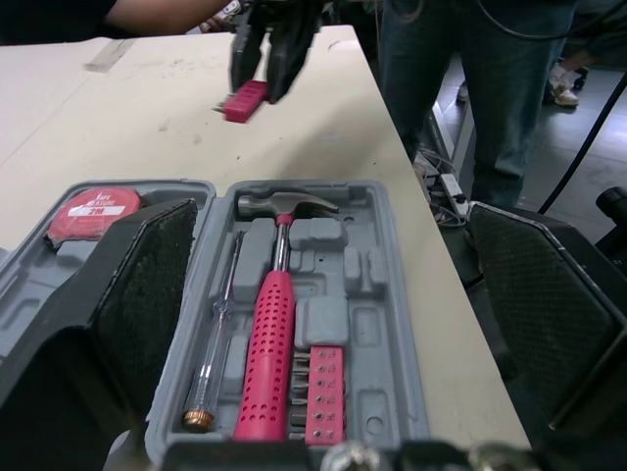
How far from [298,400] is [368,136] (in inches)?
10.81

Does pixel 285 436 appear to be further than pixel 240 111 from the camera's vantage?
No

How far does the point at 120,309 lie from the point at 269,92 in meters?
0.23

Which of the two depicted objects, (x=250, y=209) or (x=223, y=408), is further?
(x=250, y=209)

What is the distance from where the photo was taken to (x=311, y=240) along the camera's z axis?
24.5 centimetres

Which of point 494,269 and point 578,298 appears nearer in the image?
point 578,298

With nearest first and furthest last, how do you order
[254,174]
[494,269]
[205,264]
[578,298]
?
[578,298] → [494,269] → [205,264] → [254,174]

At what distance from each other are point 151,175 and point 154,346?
305 millimetres

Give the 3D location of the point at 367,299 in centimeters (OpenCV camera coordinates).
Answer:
(3.2, 3.8, 22.5)

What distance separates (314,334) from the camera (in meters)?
0.19

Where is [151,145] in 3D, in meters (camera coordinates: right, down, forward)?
(-0.163, -0.090, 0.380)

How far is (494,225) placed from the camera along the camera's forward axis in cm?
8.9

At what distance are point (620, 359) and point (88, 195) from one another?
1.032 feet

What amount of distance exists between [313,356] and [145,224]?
13.3 cm

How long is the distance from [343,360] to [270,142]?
0.803 ft

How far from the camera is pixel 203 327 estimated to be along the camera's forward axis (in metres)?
0.20

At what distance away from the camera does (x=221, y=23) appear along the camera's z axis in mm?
758

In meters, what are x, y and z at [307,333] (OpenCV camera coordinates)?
(-0.003, 0.049, 0.193)

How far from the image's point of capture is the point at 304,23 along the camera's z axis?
255 millimetres

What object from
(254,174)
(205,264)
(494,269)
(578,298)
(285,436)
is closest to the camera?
(578,298)

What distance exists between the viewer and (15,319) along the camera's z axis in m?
0.23

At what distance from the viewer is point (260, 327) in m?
0.20

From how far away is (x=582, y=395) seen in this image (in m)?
0.06
